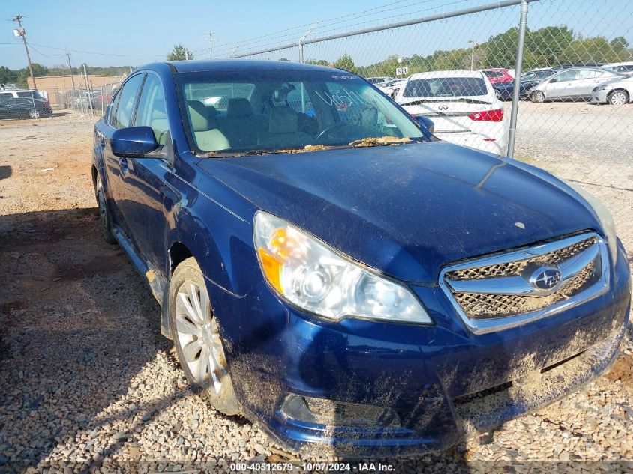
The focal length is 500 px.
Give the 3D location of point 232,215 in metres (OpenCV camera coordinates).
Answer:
(-0.35, -0.09, 2.08)

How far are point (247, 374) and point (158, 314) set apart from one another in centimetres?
176

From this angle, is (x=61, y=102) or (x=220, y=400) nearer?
(x=220, y=400)

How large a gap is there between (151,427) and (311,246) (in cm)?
127

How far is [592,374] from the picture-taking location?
213 cm

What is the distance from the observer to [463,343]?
1.72 meters

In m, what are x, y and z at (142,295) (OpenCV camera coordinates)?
(-1.33, 0.45, 3.83)

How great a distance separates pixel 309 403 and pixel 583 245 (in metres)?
1.34

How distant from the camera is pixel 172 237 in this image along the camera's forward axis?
2519mm

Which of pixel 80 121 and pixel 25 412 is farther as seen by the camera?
pixel 80 121

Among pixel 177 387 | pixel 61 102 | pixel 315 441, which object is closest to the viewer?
pixel 315 441

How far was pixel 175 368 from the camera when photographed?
112 inches

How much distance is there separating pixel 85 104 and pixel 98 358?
2738 cm

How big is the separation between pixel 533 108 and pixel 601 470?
54.8 ft

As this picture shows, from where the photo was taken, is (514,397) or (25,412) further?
(25,412)

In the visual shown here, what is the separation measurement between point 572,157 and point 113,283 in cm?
853

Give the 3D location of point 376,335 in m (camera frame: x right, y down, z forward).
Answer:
(0.20, 0.33, 1.69)

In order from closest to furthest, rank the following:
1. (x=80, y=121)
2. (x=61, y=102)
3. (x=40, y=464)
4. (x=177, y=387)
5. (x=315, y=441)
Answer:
1. (x=315, y=441)
2. (x=40, y=464)
3. (x=177, y=387)
4. (x=80, y=121)
5. (x=61, y=102)

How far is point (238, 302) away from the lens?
1.94m

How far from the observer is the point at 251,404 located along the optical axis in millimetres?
1977

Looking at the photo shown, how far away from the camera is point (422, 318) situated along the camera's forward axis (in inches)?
67.6

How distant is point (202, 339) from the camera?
2.41m

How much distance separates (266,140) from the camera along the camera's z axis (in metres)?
2.88
